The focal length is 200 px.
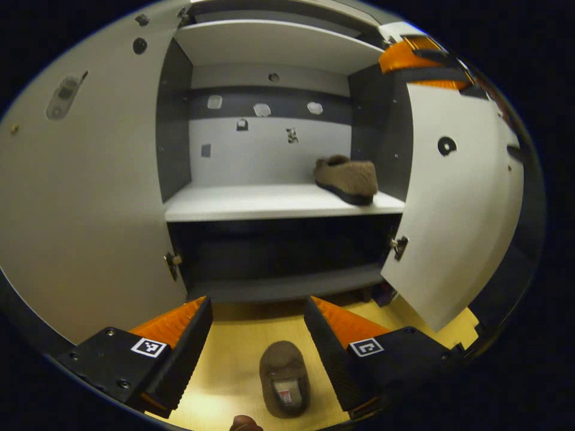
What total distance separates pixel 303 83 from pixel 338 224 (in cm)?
50.4

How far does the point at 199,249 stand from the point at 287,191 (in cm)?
29.6

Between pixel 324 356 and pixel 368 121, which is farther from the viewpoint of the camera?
pixel 368 121

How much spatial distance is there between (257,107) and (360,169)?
345 millimetres

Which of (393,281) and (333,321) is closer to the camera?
(333,321)

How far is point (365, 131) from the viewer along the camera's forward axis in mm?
442

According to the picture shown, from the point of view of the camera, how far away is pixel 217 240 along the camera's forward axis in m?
0.523

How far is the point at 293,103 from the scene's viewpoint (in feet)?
1.479

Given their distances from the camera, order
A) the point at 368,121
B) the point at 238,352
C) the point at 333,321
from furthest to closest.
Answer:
the point at 368,121 > the point at 238,352 > the point at 333,321

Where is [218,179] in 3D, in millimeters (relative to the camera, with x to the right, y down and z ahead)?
(-189, -116, 500)

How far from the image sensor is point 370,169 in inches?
11.08

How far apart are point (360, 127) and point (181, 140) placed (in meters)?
0.469

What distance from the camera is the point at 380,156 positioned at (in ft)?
1.347

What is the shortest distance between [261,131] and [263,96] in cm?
12.2

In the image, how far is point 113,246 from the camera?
0.418ft

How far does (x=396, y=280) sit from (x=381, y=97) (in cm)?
48.3

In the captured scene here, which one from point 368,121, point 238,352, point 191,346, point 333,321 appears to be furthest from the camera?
point 368,121

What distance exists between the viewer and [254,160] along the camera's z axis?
500 mm

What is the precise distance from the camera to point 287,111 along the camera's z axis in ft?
1.505

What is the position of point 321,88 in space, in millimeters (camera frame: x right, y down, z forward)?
(116, -418, 443)

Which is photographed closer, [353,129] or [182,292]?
[182,292]

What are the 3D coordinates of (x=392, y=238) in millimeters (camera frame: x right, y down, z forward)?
(243, 58, 391)

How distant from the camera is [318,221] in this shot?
0.594 meters
